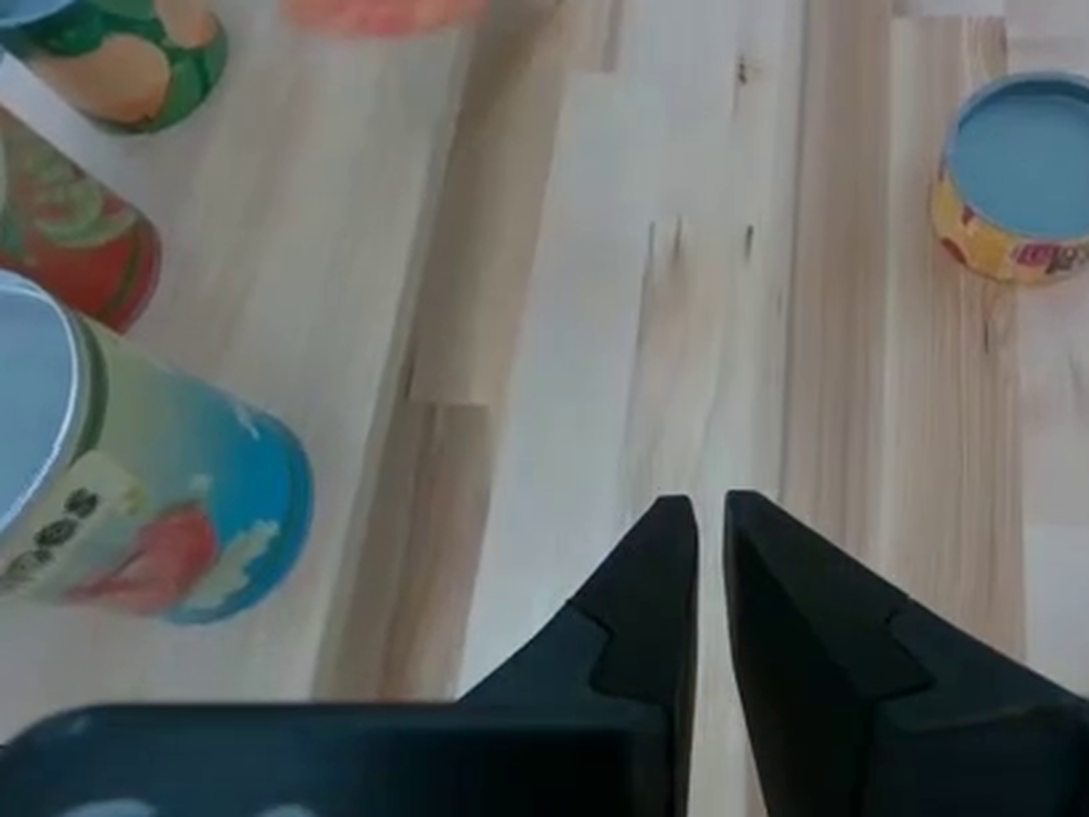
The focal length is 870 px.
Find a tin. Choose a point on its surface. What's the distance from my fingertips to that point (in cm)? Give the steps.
Where the fingertips would meet: at (705, 533), depth ~ 11.0 cm
Tin: at (6, 464), depth ~ 17.5 cm
Forward = object depth - fingertip depth = 17.5 - 11.0 = 6.5 cm
Right of the fingertips ~ -13.7 cm
Down from the fingertips ~ -0.2 cm
Distance = sqrt(forward**2 + right**2 + down**2) = sqrt(6.5**2 + (-13.7)**2 + (-0.2)**2) = 15.2 cm
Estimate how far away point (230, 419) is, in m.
0.231
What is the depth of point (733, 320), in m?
0.314
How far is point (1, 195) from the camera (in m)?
0.238
